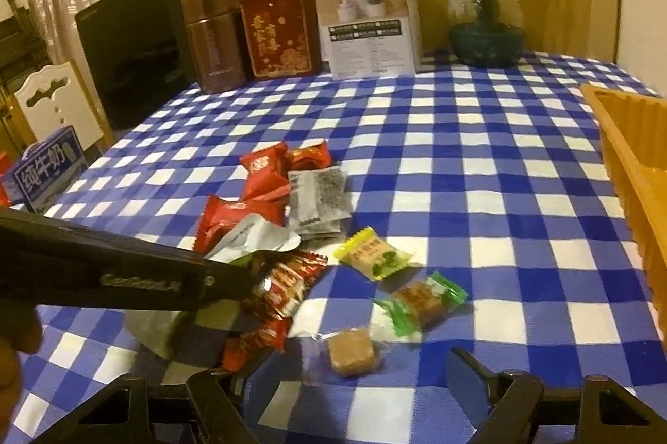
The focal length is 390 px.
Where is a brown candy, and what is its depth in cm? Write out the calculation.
Pixel: (352, 351)
Edges: (328, 361), (376, 344)
Size in the image = sqrt((376 - 328)^2 + (361 - 344)^2) = 51 px
Physical size: about 2.4 cm
Depth = focal length * physical size / size in the image = 390 * 2.4 / 51 = 18.4 cm
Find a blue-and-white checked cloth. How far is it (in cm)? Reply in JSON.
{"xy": [466, 153], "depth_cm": 33.4}
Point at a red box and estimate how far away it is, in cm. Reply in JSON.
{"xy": [275, 32], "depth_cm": 54.6}
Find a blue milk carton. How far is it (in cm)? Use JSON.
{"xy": [46, 168], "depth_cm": 67.7}
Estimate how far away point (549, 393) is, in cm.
8.3
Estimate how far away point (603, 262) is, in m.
0.213
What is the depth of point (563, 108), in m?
0.400
